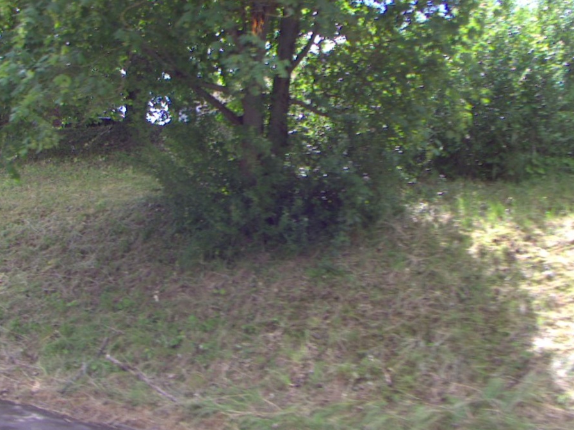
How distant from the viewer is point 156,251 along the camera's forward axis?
370 inches

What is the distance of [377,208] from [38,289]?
487 centimetres

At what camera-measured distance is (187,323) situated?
24.6 ft

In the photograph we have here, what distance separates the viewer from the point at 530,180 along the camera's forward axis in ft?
35.1

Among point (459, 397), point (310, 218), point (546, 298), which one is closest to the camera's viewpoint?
point (459, 397)

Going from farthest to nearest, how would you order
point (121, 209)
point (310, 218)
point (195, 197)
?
1. point (121, 209)
2. point (310, 218)
3. point (195, 197)

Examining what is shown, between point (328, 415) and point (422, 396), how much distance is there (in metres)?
0.90

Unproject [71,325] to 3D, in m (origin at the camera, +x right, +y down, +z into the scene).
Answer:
(-2.71, 1.32, 7.61)

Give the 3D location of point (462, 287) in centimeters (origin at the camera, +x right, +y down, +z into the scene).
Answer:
(195, 80, 735)

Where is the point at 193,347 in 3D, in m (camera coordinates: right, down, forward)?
(-1.06, 1.43, 6.96)

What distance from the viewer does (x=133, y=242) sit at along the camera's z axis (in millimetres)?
9809

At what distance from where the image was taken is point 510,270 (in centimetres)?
746

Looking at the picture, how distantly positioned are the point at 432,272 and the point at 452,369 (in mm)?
1698

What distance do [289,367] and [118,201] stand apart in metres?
6.24

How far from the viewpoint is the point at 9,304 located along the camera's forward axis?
8453 mm

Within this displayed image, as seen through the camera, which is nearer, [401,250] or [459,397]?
[459,397]

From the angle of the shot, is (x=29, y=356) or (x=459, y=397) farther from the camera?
(x=29, y=356)

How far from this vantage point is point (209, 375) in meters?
6.50

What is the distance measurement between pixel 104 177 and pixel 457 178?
7551mm

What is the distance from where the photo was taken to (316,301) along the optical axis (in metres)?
7.60

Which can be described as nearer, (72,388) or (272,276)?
(72,388)

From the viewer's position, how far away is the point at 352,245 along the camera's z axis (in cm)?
830

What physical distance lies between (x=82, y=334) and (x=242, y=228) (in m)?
2.68
